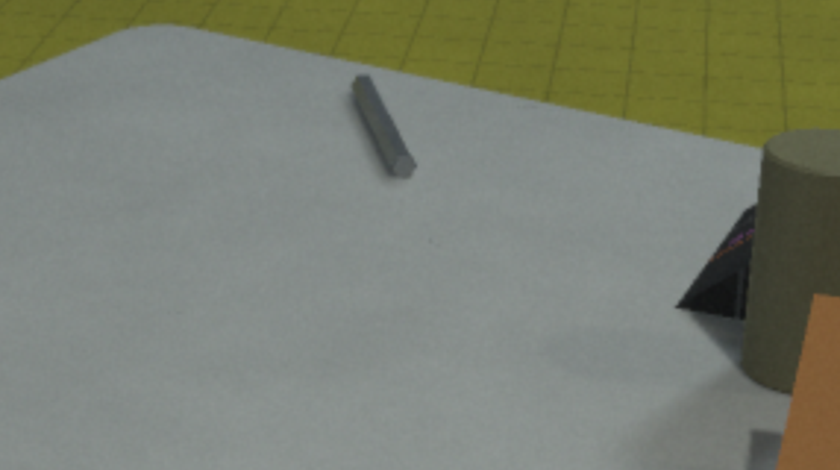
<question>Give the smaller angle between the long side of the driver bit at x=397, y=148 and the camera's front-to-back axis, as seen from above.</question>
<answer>Approximately 11 degrees.</answer>
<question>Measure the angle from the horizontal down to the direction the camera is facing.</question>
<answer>Approximately 22 degrees.</answer>
